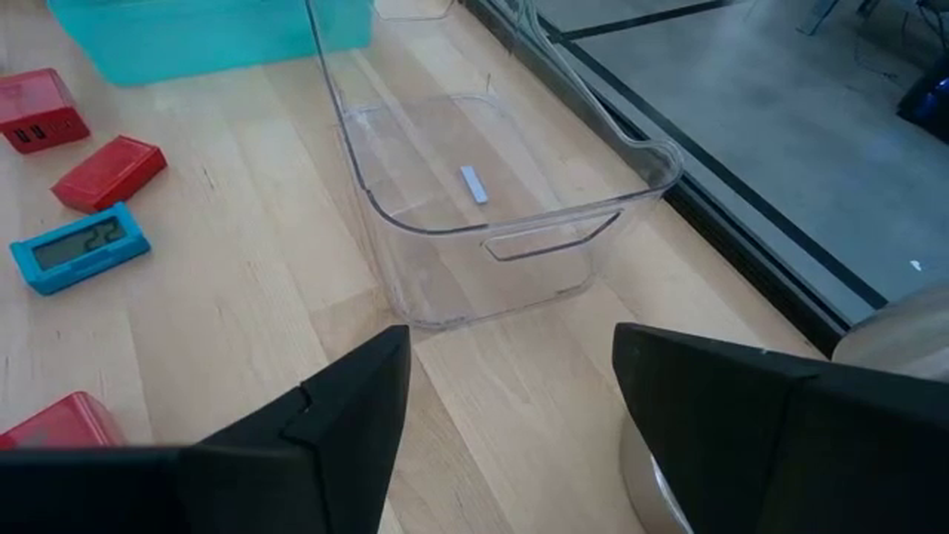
camera fixed. does the red plug block located at column 40, row 120 move left or right to get centred horizontally?
Answer:
right
Does shifting the gripper leftward increase its distance from the blue clock located at column 77, row 251?
Answer:
no
Which way, up or down in the image, would the blue clock located at column 77, row 251 have to slide to end up at the red plug block located at column 40, row 120?
Answer:
up
